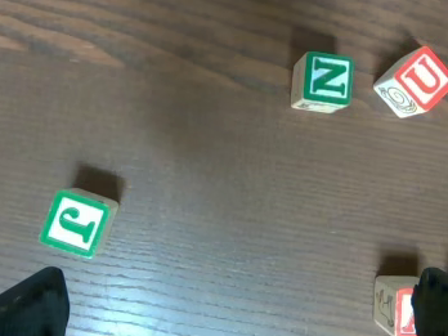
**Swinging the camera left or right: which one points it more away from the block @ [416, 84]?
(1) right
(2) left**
2

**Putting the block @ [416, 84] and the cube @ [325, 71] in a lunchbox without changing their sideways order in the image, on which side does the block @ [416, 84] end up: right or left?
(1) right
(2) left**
1

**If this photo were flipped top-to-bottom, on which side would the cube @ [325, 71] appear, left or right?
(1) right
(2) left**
1

